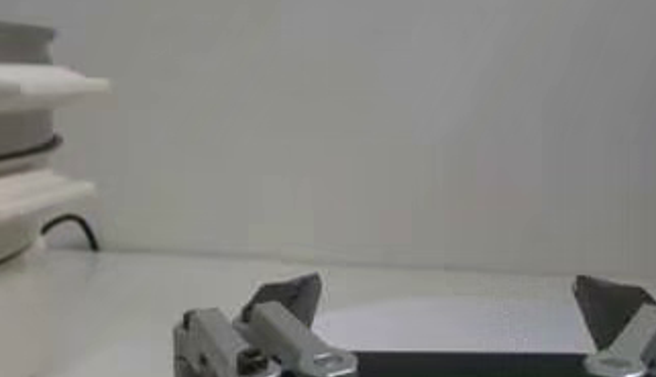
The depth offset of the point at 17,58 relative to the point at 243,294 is -226 millimeters.
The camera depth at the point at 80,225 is 751 millimeters.
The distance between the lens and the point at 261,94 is 684 millimeters.
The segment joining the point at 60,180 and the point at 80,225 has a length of 362 millimeters.
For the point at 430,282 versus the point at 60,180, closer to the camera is the point at 60,180.
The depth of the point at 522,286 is 629 millimeters.
